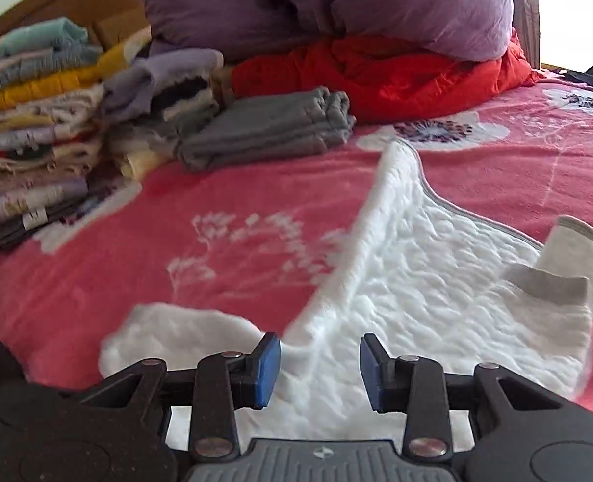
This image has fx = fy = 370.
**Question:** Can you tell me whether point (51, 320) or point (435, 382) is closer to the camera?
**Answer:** point (435, 382)

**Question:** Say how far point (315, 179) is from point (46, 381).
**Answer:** ~37.3 cm

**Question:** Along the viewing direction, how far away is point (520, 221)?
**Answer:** ~30.4 cm

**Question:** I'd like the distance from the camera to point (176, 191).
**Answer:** ~50.6 cm

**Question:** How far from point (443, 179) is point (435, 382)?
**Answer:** ~35.5 cm

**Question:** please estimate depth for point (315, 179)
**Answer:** ~43.9 cm

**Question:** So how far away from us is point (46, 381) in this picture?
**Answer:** ~26.7 cm

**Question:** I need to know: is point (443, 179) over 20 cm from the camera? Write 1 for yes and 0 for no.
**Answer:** 1

